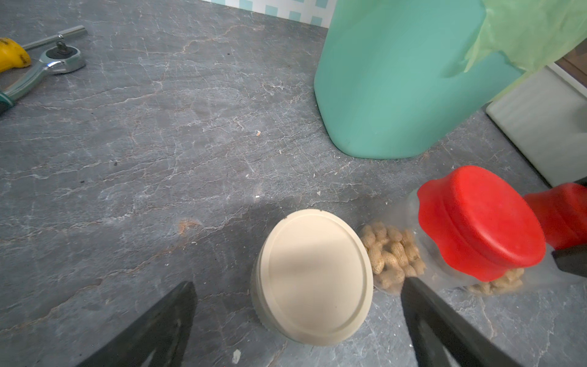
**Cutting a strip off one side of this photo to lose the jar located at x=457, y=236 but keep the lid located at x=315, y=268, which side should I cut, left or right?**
Right.

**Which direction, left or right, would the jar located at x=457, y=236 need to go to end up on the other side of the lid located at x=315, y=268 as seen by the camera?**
Left.

